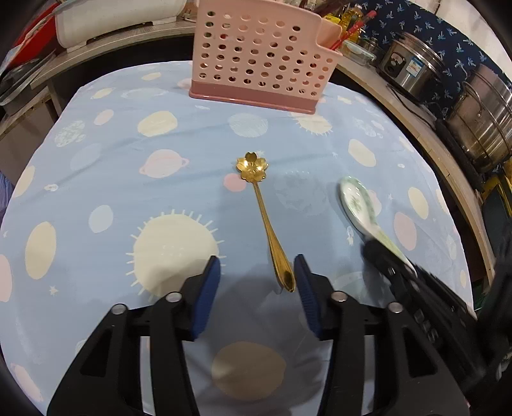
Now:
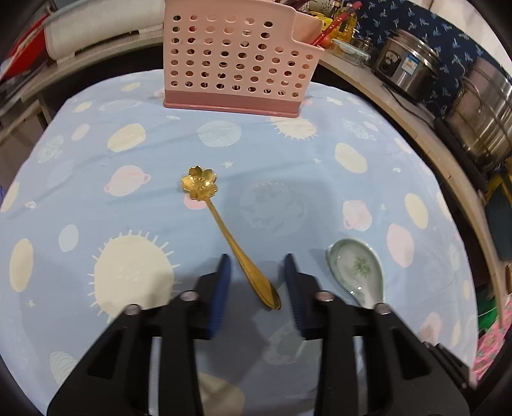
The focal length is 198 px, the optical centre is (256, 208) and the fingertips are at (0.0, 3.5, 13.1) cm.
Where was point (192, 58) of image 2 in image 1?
[223, 53]
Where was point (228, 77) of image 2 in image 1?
[256, 74]
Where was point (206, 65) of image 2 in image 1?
[236, 60]
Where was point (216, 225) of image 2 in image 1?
[257, 206]
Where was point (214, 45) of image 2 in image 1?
[245, 43]
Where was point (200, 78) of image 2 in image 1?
[228, 72]
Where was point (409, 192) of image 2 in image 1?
[411, 186]
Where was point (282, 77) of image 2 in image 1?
[304, 77]
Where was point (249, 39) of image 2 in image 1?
[278, 41]
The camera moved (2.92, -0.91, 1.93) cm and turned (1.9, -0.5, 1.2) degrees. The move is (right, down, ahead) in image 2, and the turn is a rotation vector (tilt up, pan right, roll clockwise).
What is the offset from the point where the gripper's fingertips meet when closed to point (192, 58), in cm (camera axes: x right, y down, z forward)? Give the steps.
Match in image 1: (223, 53)
Lens distortion: too large to triangulate
Estimated depth ≈ 16.1 cm
Right of the camera ≈ -7.1 cm
Down from the camera ≈ -16.4 cm
From the fingertips = (right, down, depth) - fingertips = (-7.1, -16.4, 16.1) - (0.0, 3.5, 13.1) = (-7.1, -19.9, 3.0) cm
If I closed now, would that point be between the fingertips? no
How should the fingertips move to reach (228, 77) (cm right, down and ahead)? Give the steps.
Match in image 1: (256, 74)
Lens distortion: too large to triangulate
Estimated depth ≈ 18.8 cm
Right of the camera ≈ -3.2 cm
Down from the camera ≈ -14.8 cm
From the fingertips = (right, down, depth) - fingertips = (-3.2, -14.8, 18.8) - (0.0, 3.5, 13.1) = (-3.2, -18.3, 5.7) cm
If I closed now, would that point be between the fingertips? no
